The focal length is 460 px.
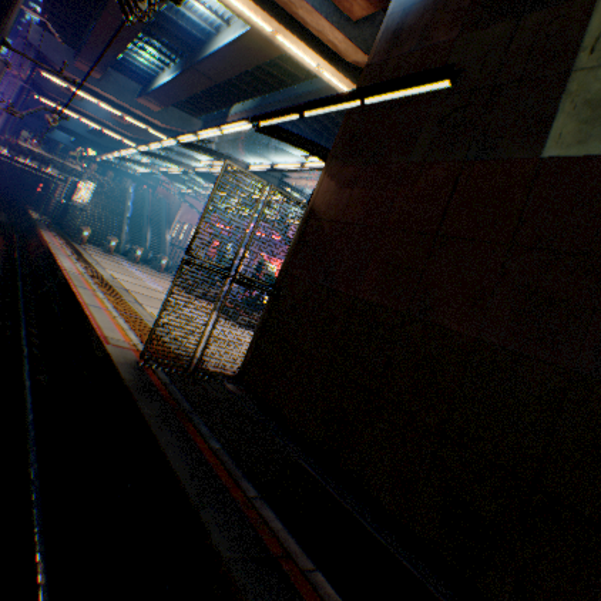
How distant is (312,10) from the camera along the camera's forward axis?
16.9 meters

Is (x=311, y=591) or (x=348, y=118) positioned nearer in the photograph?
(x=311, y=591)

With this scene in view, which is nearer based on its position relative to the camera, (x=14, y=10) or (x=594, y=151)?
(x=594, y=151)

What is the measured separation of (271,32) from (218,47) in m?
8.65

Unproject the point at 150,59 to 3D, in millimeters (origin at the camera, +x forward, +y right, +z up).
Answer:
(35974, -11865, 19364)

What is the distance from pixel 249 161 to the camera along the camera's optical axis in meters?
49.3

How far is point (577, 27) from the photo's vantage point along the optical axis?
677 cm

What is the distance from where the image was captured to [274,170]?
1769cm

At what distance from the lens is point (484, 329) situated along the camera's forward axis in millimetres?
6653

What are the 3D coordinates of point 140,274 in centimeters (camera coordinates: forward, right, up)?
(3014, -1010, 186)

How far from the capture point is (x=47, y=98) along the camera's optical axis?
174 ft

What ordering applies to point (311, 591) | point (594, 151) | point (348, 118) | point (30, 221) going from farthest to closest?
1. point (30, 221)
2. point (348, 118)
3. point (594, 151)
4. point (311, 591)

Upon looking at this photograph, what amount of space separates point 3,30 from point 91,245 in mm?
25858

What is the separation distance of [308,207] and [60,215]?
42.9m

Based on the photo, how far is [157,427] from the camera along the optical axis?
735cm

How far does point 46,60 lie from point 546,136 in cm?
4663

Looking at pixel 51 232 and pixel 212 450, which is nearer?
pixel 212 450

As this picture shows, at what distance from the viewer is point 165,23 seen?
2823 centimetres

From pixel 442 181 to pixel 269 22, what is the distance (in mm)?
13796

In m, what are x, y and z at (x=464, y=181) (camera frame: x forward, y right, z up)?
(7.78, 2.96, 2.15)

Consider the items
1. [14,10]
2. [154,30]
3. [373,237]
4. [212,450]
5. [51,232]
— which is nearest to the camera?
[212,450]

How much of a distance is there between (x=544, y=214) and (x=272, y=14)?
15.8 m

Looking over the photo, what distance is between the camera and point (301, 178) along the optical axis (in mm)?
48209
